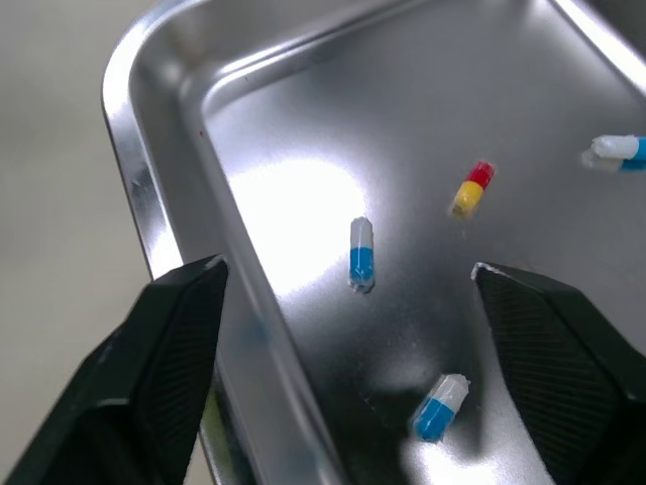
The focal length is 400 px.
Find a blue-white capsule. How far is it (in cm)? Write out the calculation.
Position in the image: (361, 260)
Opposite edges: (361, 217), (361, 291)
Span in pixels = 291 − 217 = 74 px
Physical span ≈ 2.7 cm
Depth = focal length × physical span / span in pixels = 400 × 2.7 / 74 = 14.6 cm
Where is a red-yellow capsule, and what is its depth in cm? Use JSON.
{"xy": [471, 189], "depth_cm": 14.4}
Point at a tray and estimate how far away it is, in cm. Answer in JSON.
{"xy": [270, 121], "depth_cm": 16.5}
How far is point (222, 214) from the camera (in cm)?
14.4
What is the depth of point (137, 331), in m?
0.06
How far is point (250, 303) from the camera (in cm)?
13.0
